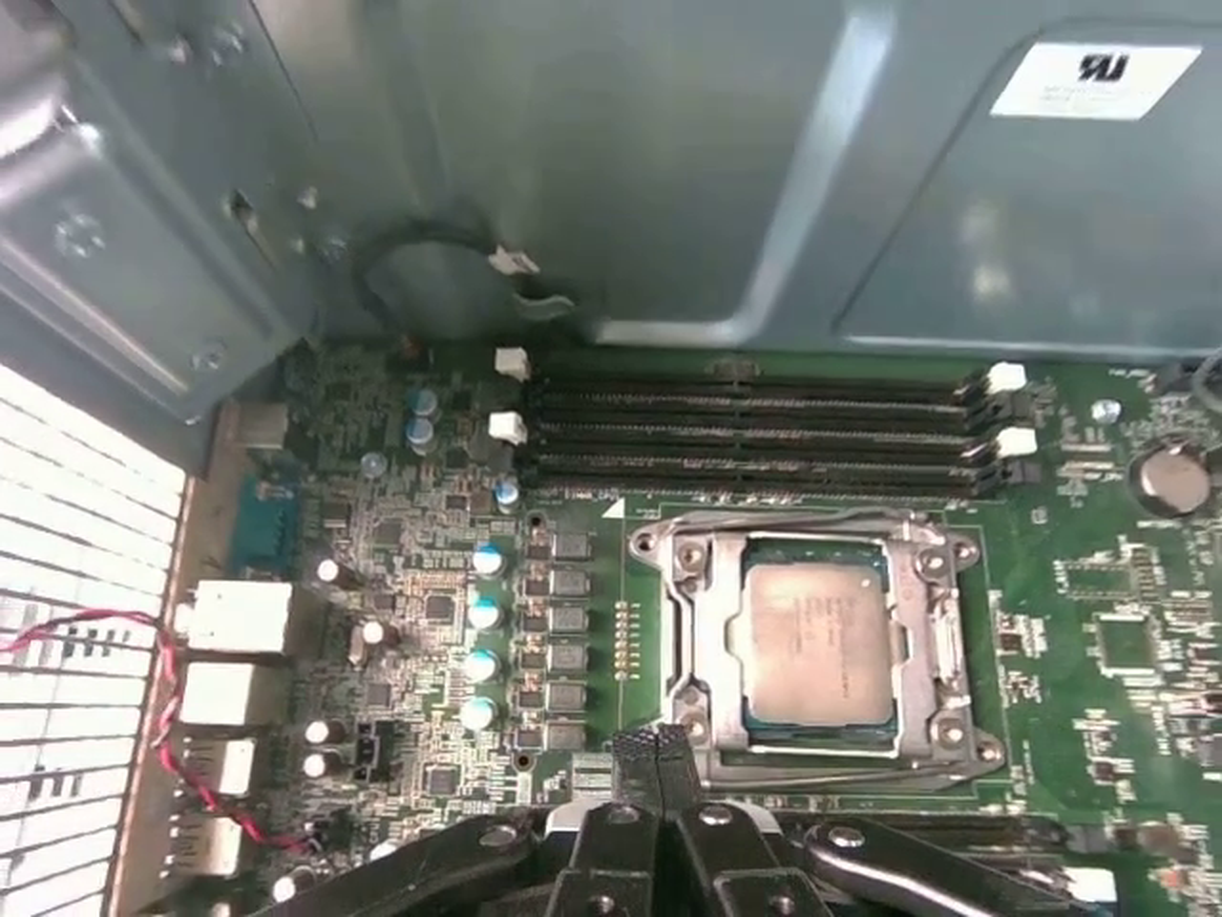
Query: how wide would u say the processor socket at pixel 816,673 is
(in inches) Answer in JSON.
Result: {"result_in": 3.3}
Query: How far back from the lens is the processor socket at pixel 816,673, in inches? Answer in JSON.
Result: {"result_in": 8.0}
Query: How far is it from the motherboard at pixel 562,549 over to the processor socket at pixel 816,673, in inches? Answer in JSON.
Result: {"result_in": 3.0}
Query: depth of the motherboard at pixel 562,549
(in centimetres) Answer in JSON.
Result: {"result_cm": 21.4}
